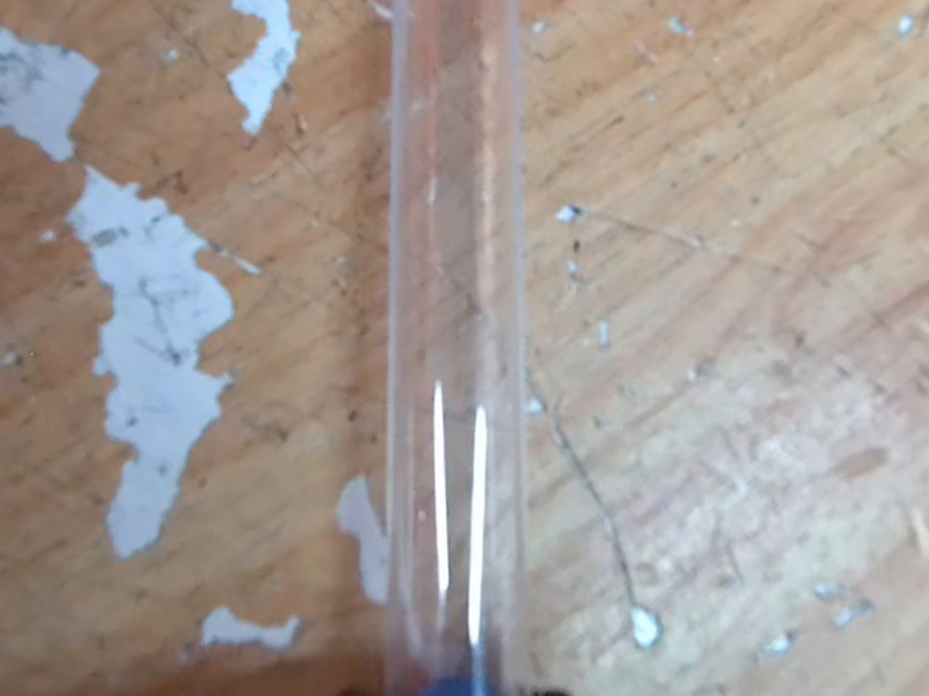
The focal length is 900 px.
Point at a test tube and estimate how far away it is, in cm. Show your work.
Location: (459, 180)
Opposite edges: (392, 219), (522, 218)
Size in pixels = sqrt((522 - 392)^2 + (219 - 218)^2) = 130 px
Real size ≈ 1.5 cm
Distance = focal length * real size / size in pixels = 900 * 1.5 / 130 = 10.4 cm
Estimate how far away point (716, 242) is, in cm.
11.1
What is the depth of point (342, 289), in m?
0.103
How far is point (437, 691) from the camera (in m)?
0.098
